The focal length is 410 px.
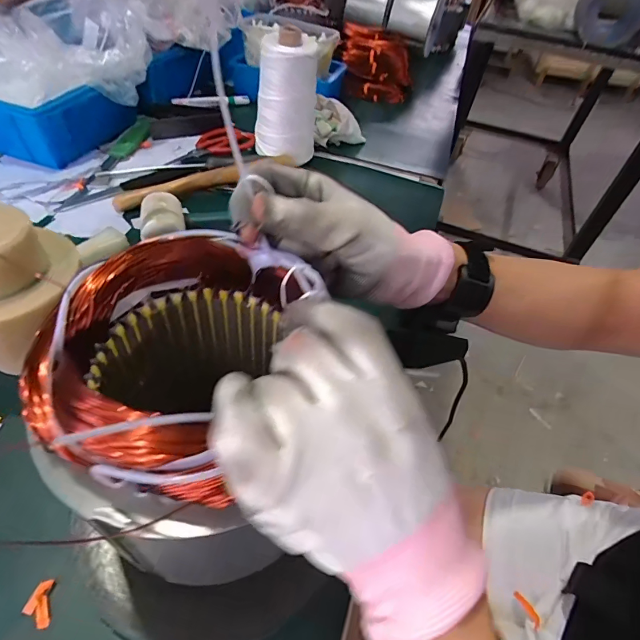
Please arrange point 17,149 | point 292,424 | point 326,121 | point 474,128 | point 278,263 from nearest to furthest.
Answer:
point 292,424 < point 278,263 < point 17,149 < point 326,121 < point 474,128

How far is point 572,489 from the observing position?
0.602 m

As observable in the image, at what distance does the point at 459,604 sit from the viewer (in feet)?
0.535

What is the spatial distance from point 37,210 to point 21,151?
0.119 metres

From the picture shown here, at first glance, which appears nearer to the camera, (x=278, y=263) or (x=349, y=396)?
(x=349, y=396)

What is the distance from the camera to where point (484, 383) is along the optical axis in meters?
1.253

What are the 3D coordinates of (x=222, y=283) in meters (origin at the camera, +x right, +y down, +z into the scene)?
(-0.058, -0.022, 0.241)

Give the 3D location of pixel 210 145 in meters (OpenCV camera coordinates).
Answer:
(-0.169, -0.269, 0.626)

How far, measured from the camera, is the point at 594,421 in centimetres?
115.9

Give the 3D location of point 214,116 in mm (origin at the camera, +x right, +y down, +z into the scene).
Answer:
(-171, -330, 659)

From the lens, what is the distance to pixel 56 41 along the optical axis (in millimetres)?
553

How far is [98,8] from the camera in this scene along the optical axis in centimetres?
54.8

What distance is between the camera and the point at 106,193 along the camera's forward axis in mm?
522

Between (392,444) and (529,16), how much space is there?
4.996ft

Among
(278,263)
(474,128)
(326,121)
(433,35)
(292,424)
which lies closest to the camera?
(292,424)

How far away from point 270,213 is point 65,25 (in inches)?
24.07

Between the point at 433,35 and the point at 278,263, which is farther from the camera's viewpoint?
the point at 433,35

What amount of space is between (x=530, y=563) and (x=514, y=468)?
34.79 inches

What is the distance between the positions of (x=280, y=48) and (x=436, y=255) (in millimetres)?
414

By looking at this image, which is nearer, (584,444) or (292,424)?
(292,424)

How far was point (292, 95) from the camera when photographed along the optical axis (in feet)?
1.825

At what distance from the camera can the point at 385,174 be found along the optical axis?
636 millimetres

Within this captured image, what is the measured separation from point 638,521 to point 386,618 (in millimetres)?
428
